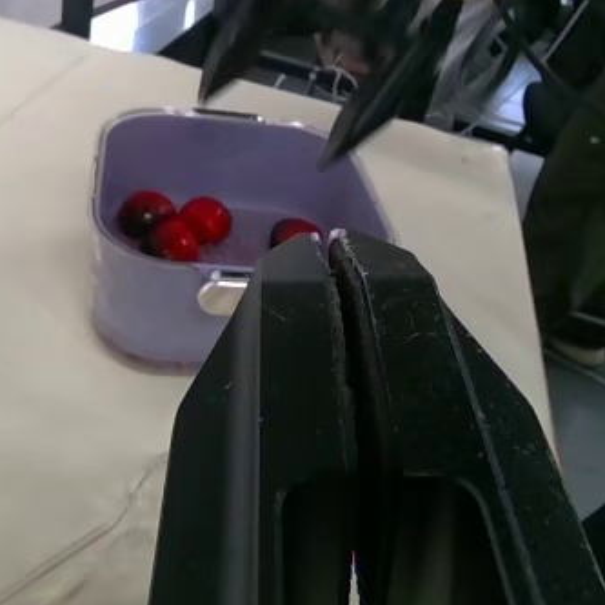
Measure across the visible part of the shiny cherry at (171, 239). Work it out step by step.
True span: about 2.8 cm
Opposite edges: (144, 239), (195, 239)
Span in the image = 195 - 144 = 51 px
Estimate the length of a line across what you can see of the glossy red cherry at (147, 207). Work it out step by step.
True span: about 2.9 cm
Opposite edges: (120, 227), (165, 196)
Span in the image = sqrt((165 - 120)^2 + (227 - 196)^2) = 55 px
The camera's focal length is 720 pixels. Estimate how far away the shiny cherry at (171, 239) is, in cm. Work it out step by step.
Distance from the camera = focal length * true span / span in the image = 720 * 2.8 / 51 = 39.5 cm
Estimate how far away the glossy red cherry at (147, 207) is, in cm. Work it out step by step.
Distance from the camera = focal length * true span / span in the image = 720 * 2.9 / 55 = 38.0 cm
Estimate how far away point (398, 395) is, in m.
0.06
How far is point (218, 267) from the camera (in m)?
0.30
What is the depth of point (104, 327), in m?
0.34
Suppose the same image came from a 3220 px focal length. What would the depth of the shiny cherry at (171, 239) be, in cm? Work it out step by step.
Distance from the camera = focal length * true span / span in the image = 3220 * 2.8 / 51 = 176.8 cm
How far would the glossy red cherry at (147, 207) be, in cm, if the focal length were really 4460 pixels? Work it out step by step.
Distance from the camera = focal length * true span / span in the image = 4460 * 2.9 / 55 = 235.2 cm
